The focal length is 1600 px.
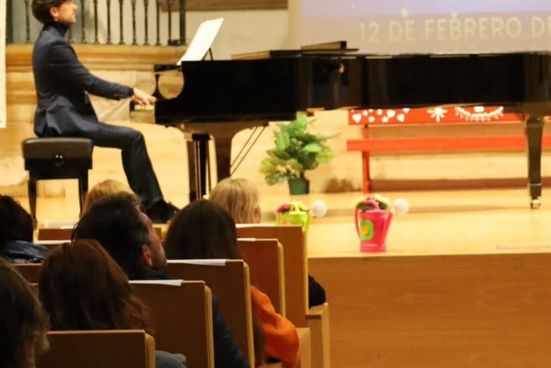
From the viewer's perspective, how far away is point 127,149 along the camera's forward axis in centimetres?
778

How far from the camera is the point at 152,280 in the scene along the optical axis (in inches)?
126

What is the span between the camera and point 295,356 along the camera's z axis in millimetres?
3944

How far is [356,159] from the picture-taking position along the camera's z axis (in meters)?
10.0

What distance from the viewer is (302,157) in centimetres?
950

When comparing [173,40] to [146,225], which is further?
[173,40]

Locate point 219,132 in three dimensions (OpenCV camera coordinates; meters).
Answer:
(-0.25, -0.23, 7.27)

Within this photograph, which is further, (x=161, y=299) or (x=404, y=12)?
(x=404, y=12)

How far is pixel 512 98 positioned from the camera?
25.9 feet

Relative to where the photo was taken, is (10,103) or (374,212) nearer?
(374,212)

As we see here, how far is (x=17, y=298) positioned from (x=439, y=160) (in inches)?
306

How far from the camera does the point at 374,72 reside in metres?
7.71

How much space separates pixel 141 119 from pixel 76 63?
1.58 feet

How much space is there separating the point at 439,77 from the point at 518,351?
250 centimetres

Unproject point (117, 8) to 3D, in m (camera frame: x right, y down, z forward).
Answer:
(-1.21, -1.35, 12.41)

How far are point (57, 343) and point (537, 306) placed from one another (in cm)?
318

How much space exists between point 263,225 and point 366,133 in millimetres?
5456

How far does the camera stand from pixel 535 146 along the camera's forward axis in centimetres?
838

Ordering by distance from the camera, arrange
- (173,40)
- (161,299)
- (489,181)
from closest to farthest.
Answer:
(161,299) < (489,181) < (173,40)

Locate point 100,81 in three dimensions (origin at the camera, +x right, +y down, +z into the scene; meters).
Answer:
(-0.83, -0.49, 7.75)

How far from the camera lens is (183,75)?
720 centimetres

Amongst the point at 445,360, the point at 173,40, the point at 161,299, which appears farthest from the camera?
the point at 173,40

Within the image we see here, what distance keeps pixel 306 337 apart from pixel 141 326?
150 centimetres
